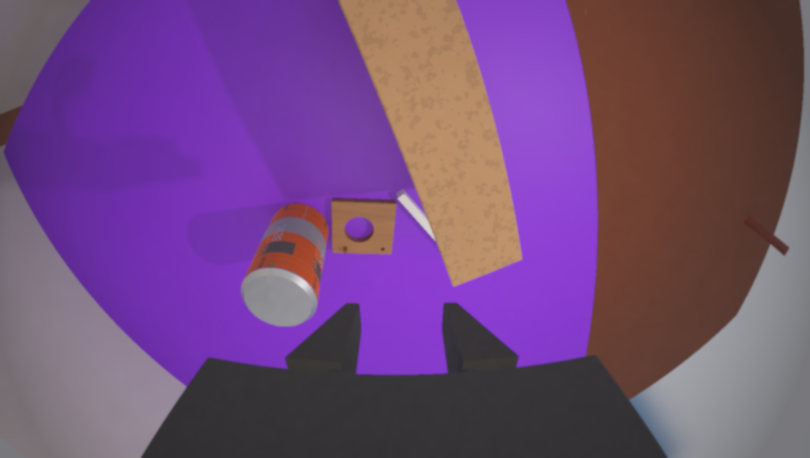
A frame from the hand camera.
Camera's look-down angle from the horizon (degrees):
59 deg
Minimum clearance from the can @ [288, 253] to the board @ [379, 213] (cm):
0.4 cm
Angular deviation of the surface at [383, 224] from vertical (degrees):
90 deg
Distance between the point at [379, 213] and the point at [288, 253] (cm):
11.7 cm
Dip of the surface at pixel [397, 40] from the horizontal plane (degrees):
0 deg
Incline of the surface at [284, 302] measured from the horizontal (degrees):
0 deg
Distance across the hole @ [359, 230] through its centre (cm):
3.3 cm
